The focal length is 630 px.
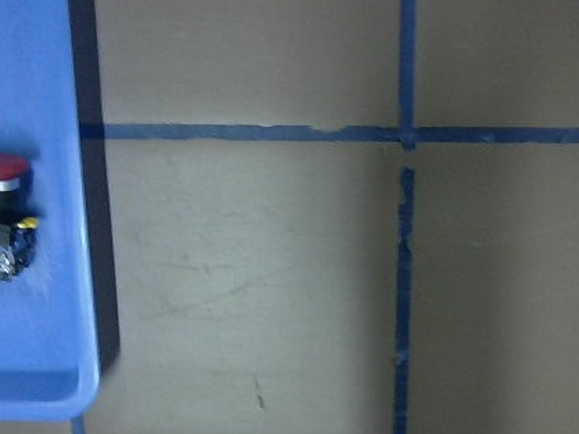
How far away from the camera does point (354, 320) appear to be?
0.44 m

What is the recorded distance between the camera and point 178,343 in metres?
0.45

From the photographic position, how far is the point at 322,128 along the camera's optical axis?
0.42 m

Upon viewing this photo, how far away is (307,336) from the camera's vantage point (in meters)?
0.45

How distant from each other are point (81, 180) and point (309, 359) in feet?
0.65

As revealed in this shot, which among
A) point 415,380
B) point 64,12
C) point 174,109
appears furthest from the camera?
point 415,380

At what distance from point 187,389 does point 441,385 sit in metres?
0.18

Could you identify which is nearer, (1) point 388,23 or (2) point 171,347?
(1) point 388,23

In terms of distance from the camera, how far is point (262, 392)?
0.46 meters

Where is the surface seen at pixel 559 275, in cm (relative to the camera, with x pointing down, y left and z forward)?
(4.0, -18.6, 42.7)

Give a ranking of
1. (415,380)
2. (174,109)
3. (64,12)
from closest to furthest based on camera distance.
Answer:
(64,12), (174,109), (415,380)

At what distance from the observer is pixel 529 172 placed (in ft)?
1.36

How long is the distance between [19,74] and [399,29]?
24.7 centimetres

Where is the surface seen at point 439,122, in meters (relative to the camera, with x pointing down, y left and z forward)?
(-0.062, -0.098, 0.412)

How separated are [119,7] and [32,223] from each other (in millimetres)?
153

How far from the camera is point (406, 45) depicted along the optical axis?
15.91 inches

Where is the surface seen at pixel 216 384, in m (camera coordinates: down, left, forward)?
(0.122, 0.053, 0.458)

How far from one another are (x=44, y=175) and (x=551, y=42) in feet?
1.12

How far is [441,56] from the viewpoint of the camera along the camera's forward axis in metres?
0.40

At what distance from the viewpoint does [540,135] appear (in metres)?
0.41

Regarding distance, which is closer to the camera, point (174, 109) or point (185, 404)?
point (174, 109)

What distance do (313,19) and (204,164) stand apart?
0.12 meters
